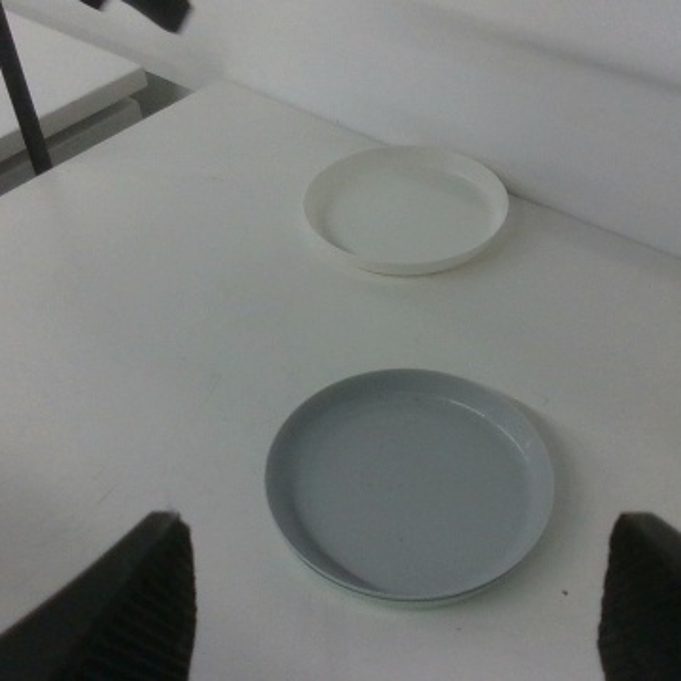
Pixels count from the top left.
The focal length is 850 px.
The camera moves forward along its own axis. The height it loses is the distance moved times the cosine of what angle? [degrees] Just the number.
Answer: 46
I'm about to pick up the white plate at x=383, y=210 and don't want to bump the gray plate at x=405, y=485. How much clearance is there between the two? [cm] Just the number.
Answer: 11.9
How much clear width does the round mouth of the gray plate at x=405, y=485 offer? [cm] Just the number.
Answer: 17.2
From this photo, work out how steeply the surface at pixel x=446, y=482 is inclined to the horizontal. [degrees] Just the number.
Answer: 2
